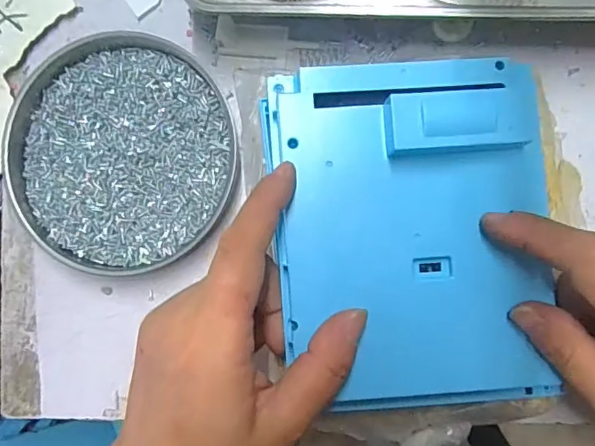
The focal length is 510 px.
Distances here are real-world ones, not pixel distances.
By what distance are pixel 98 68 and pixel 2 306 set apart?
0.161m

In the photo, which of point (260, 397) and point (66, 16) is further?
point (66, 16)

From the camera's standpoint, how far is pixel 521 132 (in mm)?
218

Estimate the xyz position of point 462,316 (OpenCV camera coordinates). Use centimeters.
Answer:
(7.4, 4.2, 22.8)

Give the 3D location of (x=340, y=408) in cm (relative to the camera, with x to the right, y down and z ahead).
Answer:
(2.0, 8.5, 23.2)

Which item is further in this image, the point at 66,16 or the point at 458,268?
the point at 66,16

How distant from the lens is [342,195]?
227 mm

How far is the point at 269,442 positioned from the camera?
0.661 feet

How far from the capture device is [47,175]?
12.15 inches

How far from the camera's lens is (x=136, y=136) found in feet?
1.005

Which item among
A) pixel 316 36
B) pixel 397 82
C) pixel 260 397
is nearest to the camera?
pixel 260 397

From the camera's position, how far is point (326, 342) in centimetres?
20.9

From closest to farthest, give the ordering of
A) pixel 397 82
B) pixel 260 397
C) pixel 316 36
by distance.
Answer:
pixel 260 397, pixel 397 82, pixel 316 36

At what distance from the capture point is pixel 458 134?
0.699 feet

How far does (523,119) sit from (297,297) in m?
0.127

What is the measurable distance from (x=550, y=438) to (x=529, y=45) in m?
0.255

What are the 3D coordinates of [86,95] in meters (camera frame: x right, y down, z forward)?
(-0.128, -0.077, 0.308)

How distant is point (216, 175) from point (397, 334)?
140mm

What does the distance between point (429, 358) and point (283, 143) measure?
4.64 inches

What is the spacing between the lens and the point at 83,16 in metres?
0.323

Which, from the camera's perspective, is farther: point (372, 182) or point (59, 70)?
point (59, 70)

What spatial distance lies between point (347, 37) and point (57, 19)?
0.597ft

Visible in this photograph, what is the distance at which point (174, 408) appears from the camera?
19.8 centimetres
